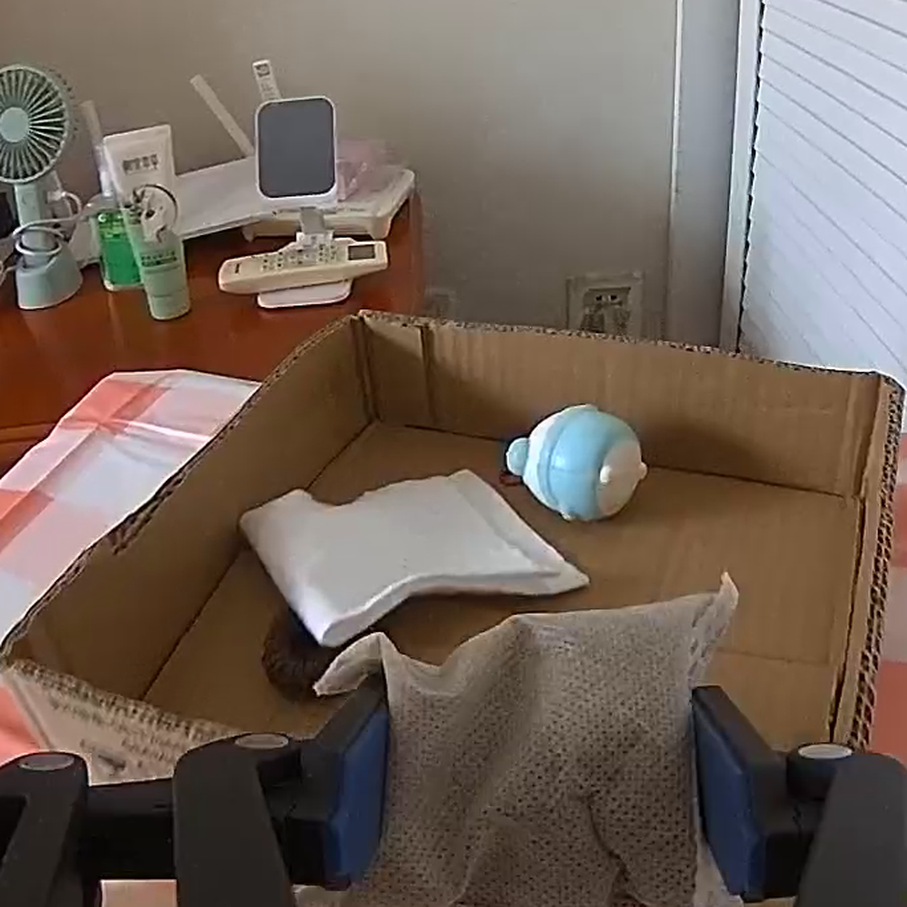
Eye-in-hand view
Q: Is the blue-and-white toy's width bigger than 25 millimetres? (yes/no)
A: yes
Q: Tell me the distance between the blue-and-white toy at 583,465 and the cardboard box at 133,663. (in millimetres) No need to be exact.
A: 185 millimetres
